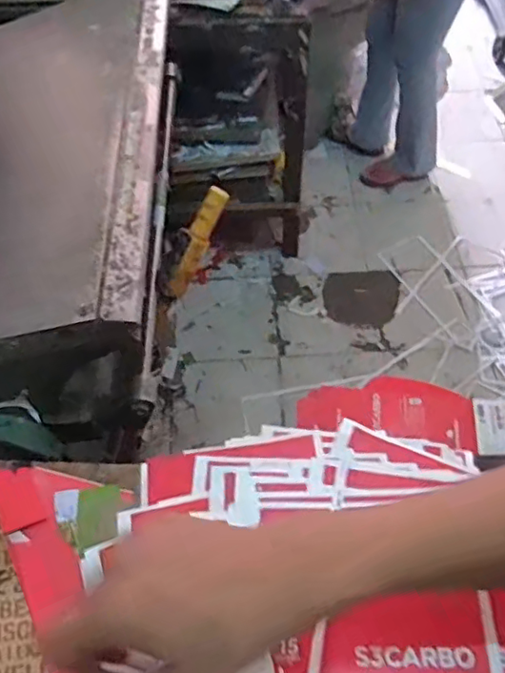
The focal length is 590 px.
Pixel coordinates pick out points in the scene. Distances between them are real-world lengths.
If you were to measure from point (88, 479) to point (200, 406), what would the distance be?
3.364 feet

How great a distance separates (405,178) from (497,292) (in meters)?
0.600

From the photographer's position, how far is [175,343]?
178.9 cm

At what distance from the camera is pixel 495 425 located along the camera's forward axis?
1.029 metres

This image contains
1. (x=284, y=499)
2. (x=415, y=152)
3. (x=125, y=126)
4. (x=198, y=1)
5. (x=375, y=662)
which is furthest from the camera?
(x=415, y=152)

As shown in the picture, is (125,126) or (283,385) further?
(283,385)

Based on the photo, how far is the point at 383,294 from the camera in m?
1.903

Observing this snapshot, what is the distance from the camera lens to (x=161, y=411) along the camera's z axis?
1.671 metres

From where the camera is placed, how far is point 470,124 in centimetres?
237.4

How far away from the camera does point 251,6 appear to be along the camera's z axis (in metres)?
1.441

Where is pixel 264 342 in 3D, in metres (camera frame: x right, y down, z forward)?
(0.036, 0.021, 1.800)

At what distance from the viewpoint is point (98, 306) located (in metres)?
0.681

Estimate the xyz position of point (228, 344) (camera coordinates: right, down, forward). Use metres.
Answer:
(-0.074, 0.027, 1.789)

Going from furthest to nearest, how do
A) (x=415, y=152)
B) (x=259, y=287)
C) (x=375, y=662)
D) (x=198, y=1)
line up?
(x=415, y=152)
(x=259, y=287)
(x=198, y=1)
(x=375, y=662)

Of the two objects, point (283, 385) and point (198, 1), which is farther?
point (283, 385)

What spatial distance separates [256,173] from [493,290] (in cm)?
84.5

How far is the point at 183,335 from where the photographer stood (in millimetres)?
1808

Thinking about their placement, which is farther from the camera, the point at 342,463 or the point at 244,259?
the point at 244,259

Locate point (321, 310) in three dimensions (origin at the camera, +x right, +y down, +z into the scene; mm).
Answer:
(217, -80, 1855)

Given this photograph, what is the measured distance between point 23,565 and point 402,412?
0.672m

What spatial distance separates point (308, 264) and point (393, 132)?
638 millimetres

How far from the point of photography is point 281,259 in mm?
1984

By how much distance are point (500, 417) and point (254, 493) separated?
731mm
